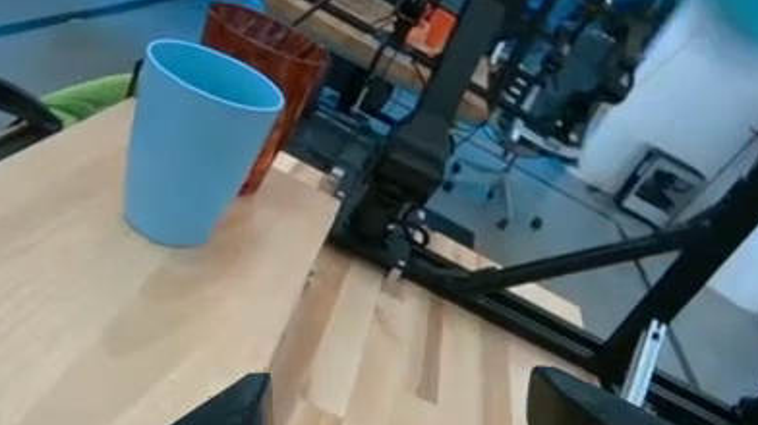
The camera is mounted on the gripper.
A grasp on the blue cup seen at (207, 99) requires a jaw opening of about 68 mm.
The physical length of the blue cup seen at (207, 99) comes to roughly 117 mm.
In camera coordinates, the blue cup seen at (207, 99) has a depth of 321 mm.
